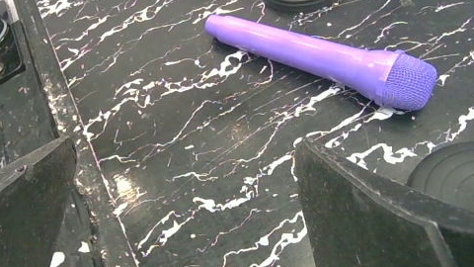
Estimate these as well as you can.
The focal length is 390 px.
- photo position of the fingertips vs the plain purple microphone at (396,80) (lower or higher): lower
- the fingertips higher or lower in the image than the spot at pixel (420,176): higher
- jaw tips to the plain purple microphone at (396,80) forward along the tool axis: 128 millimeters
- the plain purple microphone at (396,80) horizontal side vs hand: right
